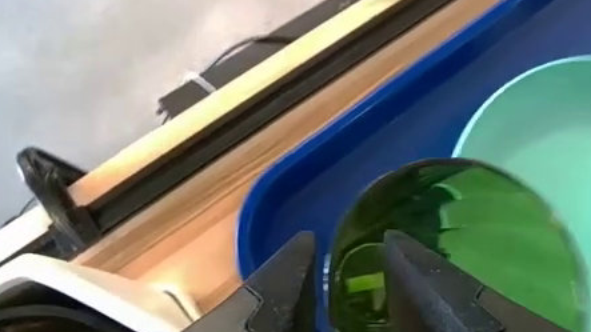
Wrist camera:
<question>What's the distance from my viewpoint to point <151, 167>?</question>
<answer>304 millimeters</answer>
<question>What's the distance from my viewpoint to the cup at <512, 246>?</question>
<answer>156 millimeters</answer>
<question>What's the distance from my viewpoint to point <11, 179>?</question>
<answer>1206 millimeters</answer>
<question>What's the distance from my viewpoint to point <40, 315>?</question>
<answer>174 millimeters</answer>
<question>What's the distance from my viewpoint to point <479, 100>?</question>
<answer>332 millimeters</answer>
